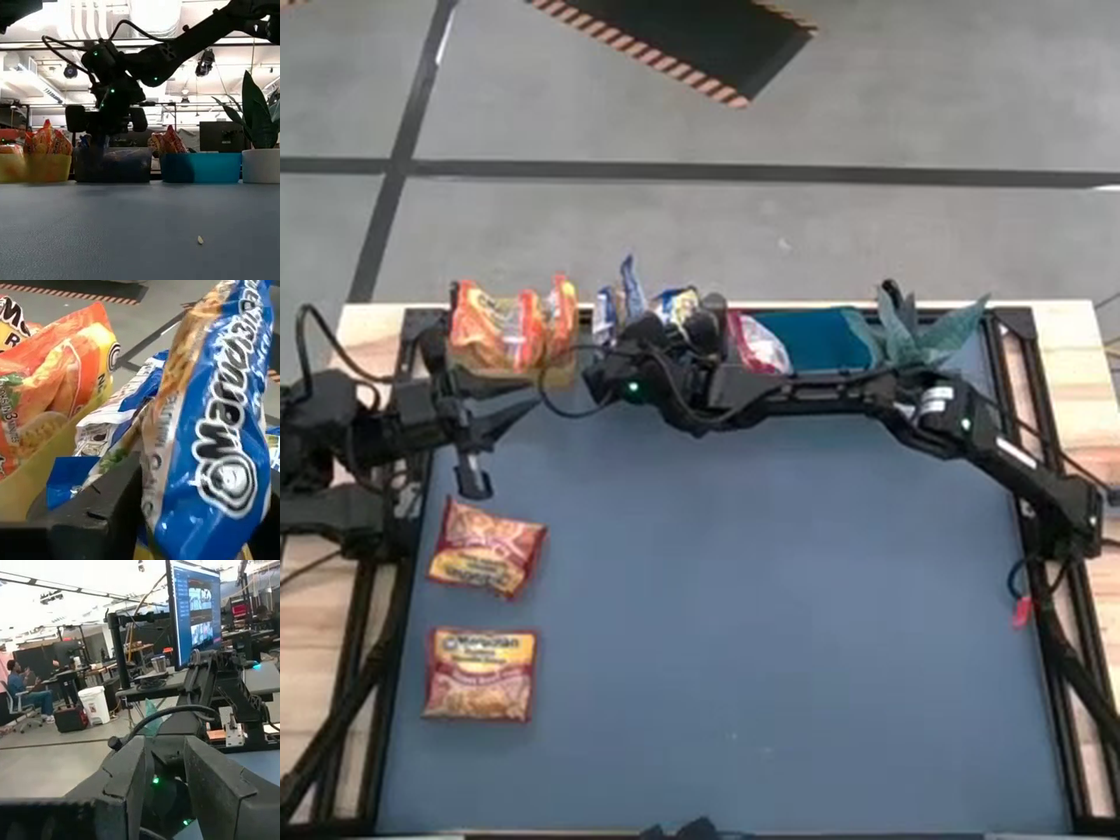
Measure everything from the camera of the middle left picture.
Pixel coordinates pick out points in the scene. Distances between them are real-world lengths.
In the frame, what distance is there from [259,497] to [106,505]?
0.120 feet

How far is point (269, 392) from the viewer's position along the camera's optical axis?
1.624 metres

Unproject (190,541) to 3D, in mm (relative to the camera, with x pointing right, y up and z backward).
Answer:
(11, -27, -60)

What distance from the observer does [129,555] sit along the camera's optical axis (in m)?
0.080

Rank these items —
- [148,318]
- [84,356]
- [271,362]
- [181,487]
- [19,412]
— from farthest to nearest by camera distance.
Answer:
[148,318]
[271,362]
[84,356]
[19,412]
[181,487]

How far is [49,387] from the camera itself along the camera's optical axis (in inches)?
5.98

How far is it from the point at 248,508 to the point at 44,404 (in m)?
0.123

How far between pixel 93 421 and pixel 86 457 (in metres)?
0.024

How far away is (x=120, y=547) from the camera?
2.70 inches

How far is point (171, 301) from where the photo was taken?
251.4 cm

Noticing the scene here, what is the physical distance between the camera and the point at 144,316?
229.3 centimetres

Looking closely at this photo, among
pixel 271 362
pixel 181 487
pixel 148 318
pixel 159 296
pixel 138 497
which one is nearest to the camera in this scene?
pixel 181 487

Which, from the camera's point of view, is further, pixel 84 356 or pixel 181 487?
pixel 84 356

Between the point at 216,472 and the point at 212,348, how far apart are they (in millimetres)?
34

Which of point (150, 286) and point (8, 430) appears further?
point (150, 286)

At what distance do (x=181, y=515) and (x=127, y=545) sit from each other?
0.076 feet

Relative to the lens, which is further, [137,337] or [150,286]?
[150,286]

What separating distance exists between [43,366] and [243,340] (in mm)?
108

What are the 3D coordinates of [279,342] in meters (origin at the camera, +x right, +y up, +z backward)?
(1.076, 0.599, -2.036)

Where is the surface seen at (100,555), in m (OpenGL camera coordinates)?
(-0.007, -0.026, -0.054)

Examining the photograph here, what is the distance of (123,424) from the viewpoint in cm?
11.6

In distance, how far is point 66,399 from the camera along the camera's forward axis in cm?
16.9

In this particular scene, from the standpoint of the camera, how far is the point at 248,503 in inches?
2.46
